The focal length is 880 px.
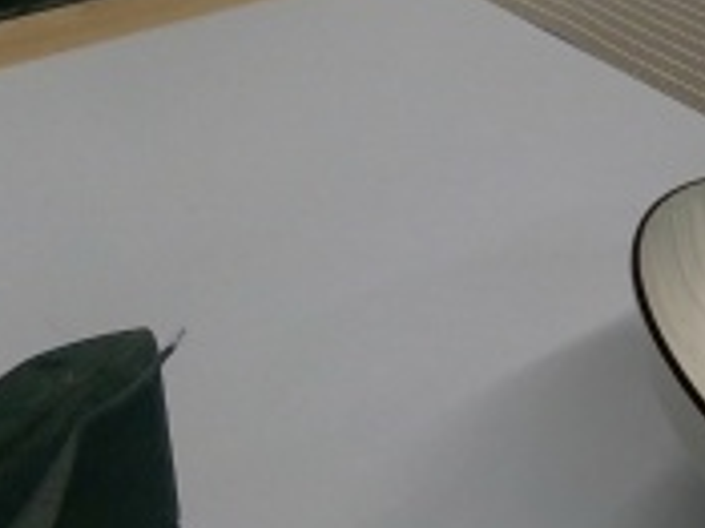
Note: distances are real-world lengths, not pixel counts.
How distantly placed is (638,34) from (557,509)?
0.278 meters

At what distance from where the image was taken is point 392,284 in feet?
0.934

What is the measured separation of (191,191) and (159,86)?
84 millimetres

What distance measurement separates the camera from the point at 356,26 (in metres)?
0.433

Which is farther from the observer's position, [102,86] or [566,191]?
[102,86]

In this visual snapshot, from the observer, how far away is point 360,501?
22.0cm

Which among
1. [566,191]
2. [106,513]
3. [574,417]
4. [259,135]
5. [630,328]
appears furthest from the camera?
[259,135]

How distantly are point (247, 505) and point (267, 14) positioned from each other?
289 mm

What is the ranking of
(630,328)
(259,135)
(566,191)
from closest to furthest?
(630,328) < (566,191) < (259,135)

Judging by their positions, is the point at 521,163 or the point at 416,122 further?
the point at 416,122

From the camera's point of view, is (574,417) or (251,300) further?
(251,300)

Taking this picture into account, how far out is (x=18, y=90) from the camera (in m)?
0.400

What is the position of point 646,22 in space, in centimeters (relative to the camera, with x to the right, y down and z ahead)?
(14.5, -12.0, 42.1)

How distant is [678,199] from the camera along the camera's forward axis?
216 mm

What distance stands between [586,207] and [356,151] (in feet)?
0.304

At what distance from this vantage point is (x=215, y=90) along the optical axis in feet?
1.281

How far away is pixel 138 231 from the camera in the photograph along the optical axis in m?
0.316

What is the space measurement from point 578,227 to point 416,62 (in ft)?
0.447

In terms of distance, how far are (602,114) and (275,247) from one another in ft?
0.493

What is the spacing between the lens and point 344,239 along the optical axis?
0.304m

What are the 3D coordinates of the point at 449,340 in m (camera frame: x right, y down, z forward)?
(0.029, 0.023, 0.263)

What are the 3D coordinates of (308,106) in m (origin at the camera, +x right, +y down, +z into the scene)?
(-0.017, -0.065, 0.376)

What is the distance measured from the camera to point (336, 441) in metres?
0.236
